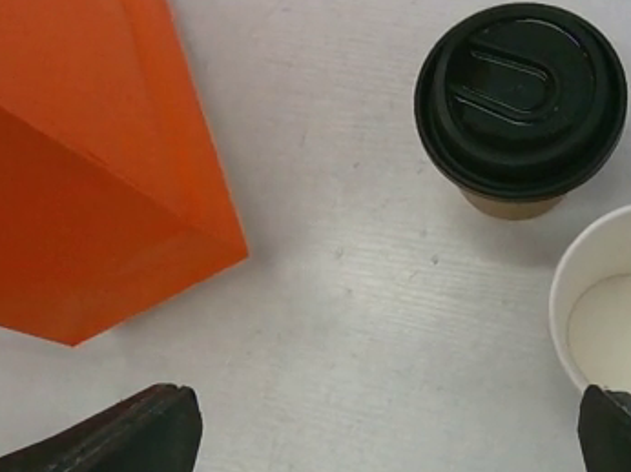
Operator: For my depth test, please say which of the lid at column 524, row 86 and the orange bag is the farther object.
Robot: From the camera's viewpoint, the farther of the lid at column 524, row 86 and the orange bag is the lid.
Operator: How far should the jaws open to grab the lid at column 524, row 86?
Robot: A grasp on the lid at column 524, row 86 requires a jaw opening of about 0.087 meters.
